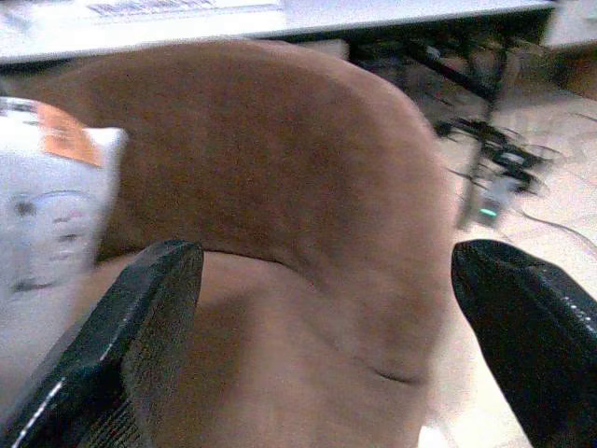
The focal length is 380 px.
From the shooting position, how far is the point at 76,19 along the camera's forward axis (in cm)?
103.7

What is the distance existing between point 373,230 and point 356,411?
0.234 meters

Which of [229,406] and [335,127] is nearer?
[229,406]

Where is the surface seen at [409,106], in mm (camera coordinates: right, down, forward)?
(163, -164, 544)

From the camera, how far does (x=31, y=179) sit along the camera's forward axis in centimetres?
28.6

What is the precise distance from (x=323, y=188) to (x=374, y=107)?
0.442 feet

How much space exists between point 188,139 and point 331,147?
265 mm

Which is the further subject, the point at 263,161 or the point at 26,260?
the point at 263,161

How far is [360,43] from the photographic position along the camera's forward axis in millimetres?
867

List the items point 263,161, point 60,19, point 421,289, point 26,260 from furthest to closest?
point 60,19 → point 263,161 → point 421,289 → point 26,260

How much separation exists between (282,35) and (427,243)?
577 mm

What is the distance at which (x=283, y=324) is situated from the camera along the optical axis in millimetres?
587

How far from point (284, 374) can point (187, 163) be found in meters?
0.389

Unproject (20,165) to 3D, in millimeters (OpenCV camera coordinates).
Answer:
(-204, -41, 283)

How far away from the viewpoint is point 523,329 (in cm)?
7.5

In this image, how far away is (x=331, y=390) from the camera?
1.658 ft

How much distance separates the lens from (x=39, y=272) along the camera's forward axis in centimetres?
29.9

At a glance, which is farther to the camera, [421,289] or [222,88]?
[222,88]

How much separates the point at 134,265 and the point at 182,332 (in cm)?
1.9

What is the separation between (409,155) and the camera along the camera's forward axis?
0.481 m

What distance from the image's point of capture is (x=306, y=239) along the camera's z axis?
619 millimetres

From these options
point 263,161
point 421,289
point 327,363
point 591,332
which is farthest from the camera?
point 263,161

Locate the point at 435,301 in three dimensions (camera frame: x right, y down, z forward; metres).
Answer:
(0.158, 0.091, 0.428)
